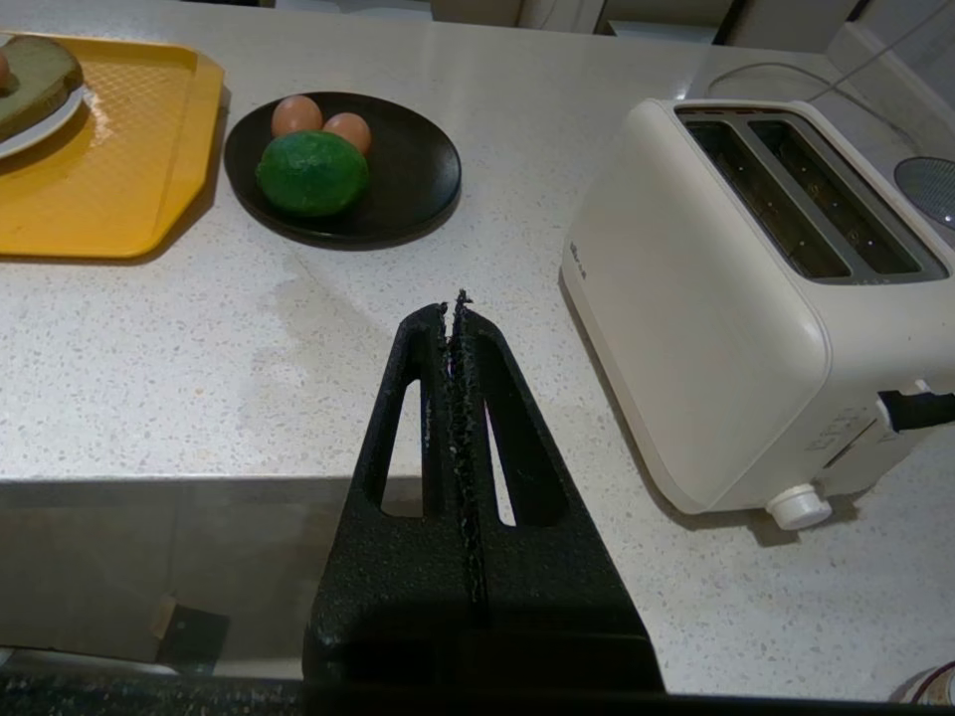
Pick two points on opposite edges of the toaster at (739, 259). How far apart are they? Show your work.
Actual size ~ 25.2 cm
Opposite edges: (636, 107), (885, 473)
Size in pixels = sqrt((885 - 636)**2 + (473 - 107)**2) = 443 px
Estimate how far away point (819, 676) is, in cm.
34.8
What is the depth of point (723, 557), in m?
0.385
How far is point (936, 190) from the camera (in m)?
0.576
